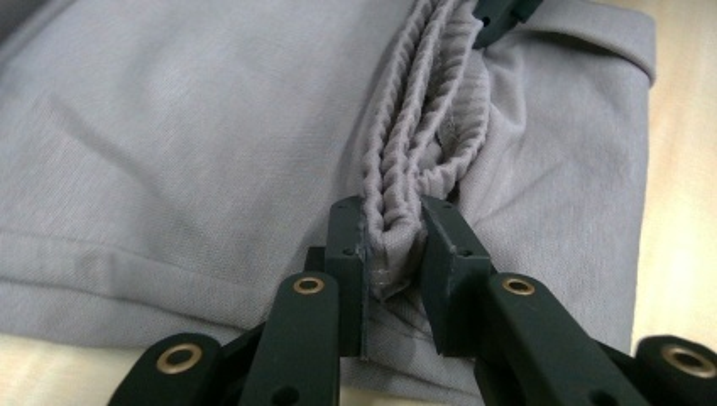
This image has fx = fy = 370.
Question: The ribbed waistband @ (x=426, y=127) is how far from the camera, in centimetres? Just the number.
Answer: 10.8

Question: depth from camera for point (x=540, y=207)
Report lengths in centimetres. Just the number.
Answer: 9.8

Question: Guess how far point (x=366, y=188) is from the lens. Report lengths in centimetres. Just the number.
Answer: 9.8

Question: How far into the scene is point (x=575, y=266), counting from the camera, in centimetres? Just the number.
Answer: 9.2

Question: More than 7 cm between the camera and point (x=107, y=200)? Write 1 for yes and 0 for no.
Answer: 1

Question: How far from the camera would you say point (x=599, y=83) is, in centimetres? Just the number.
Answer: 12.4

